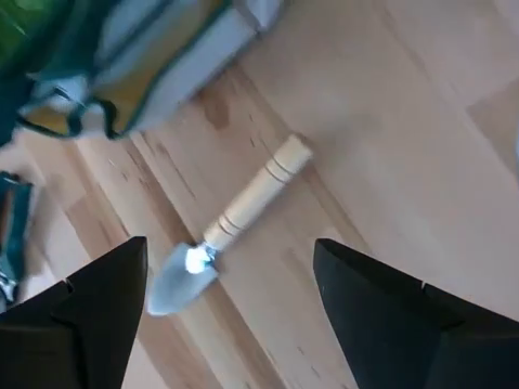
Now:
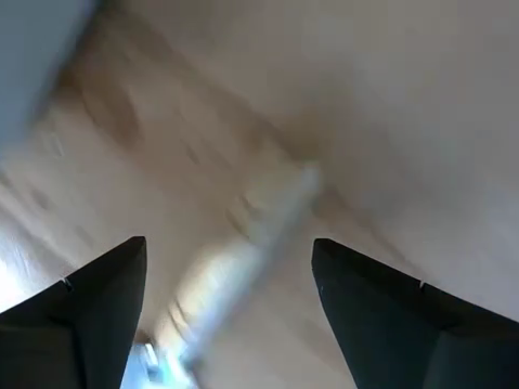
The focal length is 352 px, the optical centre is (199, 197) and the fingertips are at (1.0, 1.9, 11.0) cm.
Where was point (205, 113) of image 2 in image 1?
[263, 120]
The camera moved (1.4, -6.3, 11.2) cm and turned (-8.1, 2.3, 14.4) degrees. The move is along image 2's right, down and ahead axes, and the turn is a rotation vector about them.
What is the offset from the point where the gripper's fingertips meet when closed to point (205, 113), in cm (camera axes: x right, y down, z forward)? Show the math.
Same point in image 1: (263, 120)
Lens distortion: small
Without the rotation = (263, 120) rotated by (8.1, -2.3, -14.4) degrees = (223, 54)
Disparity in y = 54 - 113 = -59 px
Pixels from centre = 54 - 197 = -143 px
Depth = (focal length * move down - pixels from centre * move ahead) / disparity = (352 * (-6.3) - (-143) * 11.2) / (-59) = (-2217.6 - (-1601.6)) / (-59) = -616 / (-59) = 10.4 cm
Right of the camera = (x - centre x) * depth / focal length = (205 - 199) * 10.4 / 352 = 0.2 cm
Down from the camera = (y - centre y) * depth / focal length = (113 - 197) * 10.4 / 352 = -2.5 cm
Offset = (right, down, depth) - fingertips = (0.2, -2.5, 10.4) - (1.0, 1.9, 11.0) = (-0.8, -4.4, -0.6) cm
Would the fingertips close on that exact spot? no
